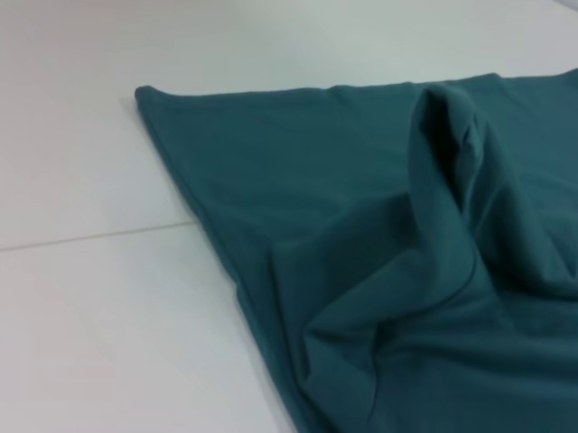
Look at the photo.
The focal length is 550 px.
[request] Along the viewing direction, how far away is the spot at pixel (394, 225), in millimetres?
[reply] Roughly 277 mm.
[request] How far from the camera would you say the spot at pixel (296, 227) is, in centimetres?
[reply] Roughly 33.7 cm.
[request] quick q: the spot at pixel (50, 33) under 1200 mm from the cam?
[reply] Yes.
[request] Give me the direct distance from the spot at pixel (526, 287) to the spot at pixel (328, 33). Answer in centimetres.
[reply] Roughly 42.6 cm.
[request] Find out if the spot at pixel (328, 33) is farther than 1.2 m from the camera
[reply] No.
